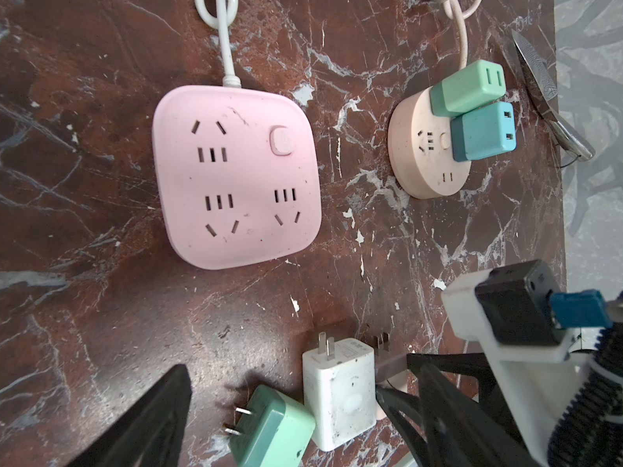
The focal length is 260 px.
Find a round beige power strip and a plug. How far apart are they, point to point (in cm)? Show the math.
Round beige power strip: pixel (430, 175), depth ≈ 24.9 cm
Plug: pixel (338, 366), depth ≈ 19.2 cm
Offset in the image plane ≈ 16.9 cm
Depth offset = 24.9 − 19.2 = 5.7 cm
Total distance = √(offset in the image plane² + depth offset²) = √(16.9² + 5.7²) = 17.8 cm
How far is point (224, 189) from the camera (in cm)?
15.2
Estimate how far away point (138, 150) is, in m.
0.156
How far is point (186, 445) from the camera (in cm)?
16.9
